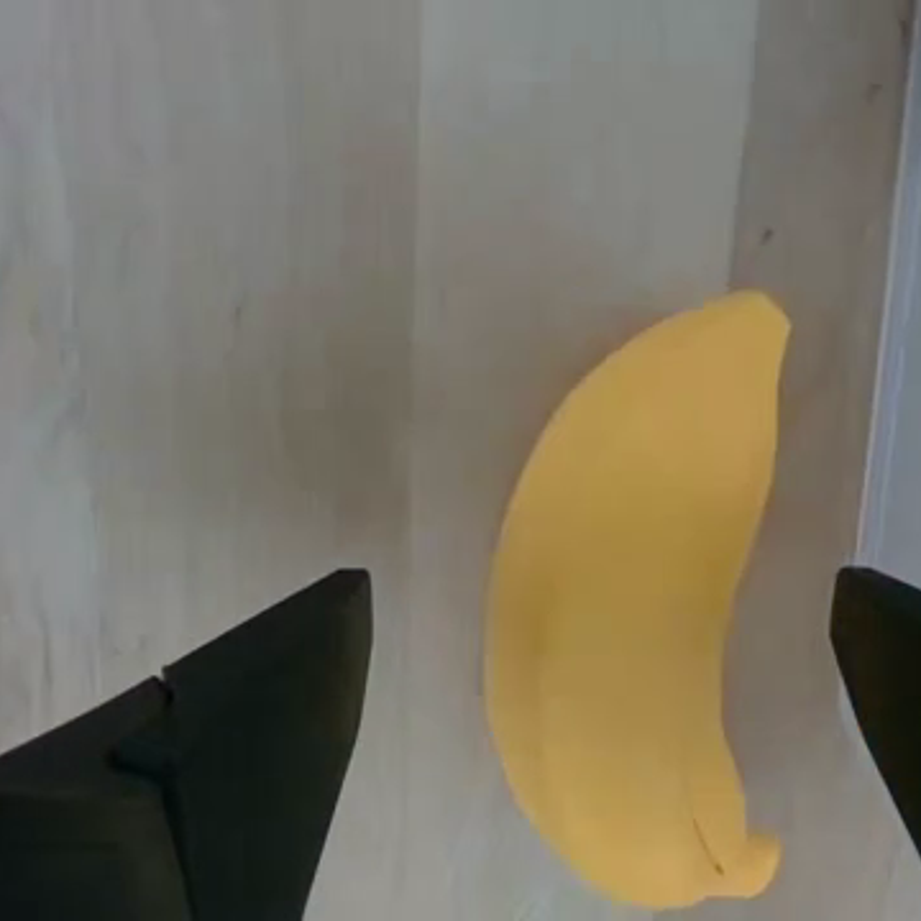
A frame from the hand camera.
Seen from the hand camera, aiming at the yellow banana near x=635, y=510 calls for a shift up.
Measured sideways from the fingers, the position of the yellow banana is 2 millimeters to the right.
